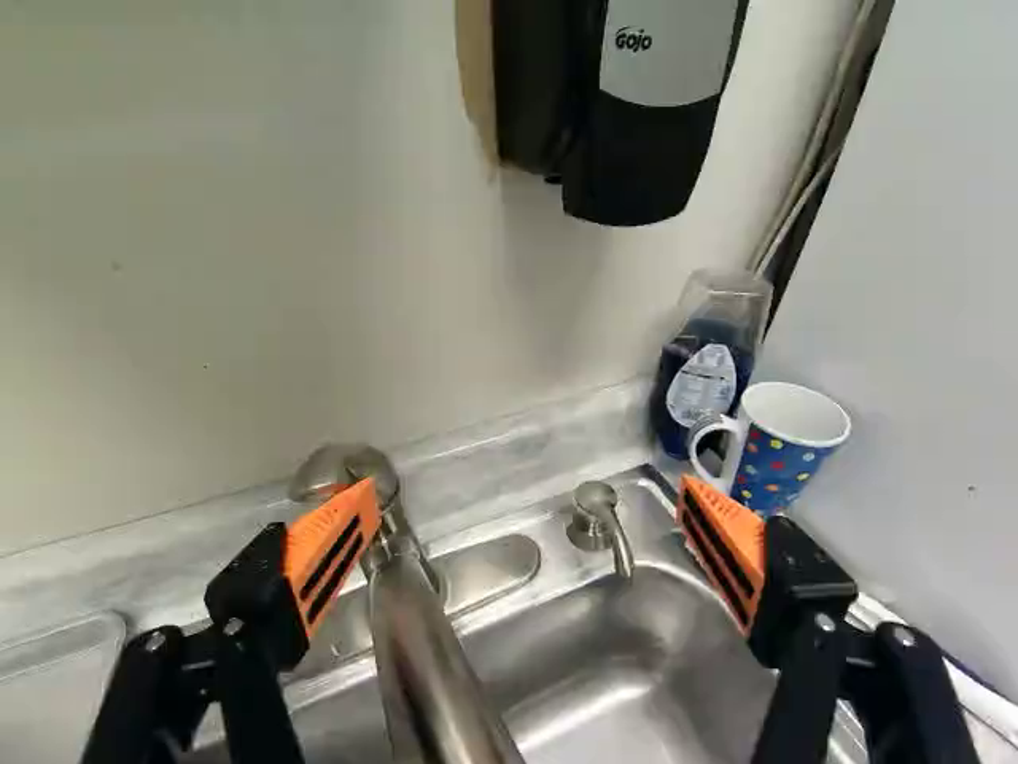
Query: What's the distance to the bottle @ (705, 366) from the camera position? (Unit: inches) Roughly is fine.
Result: Looks like 15 in.
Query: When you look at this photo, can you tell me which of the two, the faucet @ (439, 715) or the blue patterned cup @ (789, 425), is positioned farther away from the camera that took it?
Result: The blue patterned cup.
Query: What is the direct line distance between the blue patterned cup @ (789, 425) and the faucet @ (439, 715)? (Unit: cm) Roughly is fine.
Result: Best guess: 35 cm.
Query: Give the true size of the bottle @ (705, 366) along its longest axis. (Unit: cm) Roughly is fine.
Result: Estimated 22 cm.
